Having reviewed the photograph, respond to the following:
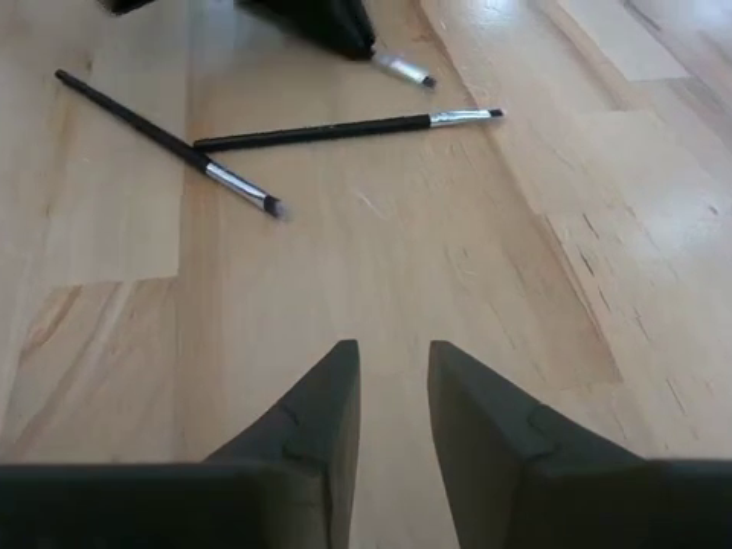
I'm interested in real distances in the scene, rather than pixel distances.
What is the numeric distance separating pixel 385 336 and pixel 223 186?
0.298ft

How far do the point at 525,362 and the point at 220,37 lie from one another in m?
0.23

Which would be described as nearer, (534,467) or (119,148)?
(534,467)

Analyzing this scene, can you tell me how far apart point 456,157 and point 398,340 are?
0.10m

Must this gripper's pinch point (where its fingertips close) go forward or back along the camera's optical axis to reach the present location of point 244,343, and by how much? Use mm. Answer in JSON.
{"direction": "forward", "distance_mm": 46}

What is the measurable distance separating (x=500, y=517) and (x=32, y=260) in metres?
0.17

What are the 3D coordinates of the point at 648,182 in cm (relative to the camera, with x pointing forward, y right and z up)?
(22.0, 12.4, 4.0)

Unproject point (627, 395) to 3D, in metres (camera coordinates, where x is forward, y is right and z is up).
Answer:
(0.157, 0.082, -0.038)

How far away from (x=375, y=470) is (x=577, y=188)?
0.15 meters

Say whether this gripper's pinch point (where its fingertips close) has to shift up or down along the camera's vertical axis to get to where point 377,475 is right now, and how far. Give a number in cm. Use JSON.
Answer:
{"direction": "down", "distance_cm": 3.6}

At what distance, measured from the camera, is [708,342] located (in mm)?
172

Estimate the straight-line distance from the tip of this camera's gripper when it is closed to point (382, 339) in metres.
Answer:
0.05

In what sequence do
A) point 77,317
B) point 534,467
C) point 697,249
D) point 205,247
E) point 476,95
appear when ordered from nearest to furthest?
point 534,467
point 77,317
point 205,247
point 697,249
point 476,95

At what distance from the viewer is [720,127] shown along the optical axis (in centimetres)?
25.0

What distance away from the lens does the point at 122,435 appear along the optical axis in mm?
135

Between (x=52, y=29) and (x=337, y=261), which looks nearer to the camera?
(x=337, y=261)

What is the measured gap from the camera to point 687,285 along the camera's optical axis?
0.19 m

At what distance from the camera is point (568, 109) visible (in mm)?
249

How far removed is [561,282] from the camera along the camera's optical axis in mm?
182

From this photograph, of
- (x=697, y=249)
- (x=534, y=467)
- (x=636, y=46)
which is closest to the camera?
(x=534, y=467)

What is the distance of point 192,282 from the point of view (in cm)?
16.7

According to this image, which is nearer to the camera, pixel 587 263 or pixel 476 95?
pixel 587 263

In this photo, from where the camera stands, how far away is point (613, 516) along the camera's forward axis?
0.155ft

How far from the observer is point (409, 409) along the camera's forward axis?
148 millimetres

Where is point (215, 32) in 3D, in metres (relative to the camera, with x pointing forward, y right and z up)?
(0.264, -0.081, 0.131)

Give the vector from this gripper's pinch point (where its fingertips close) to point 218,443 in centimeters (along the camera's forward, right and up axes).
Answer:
(2.7, -4.8, -2.8)

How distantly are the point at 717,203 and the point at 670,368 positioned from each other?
9.5 centimetres
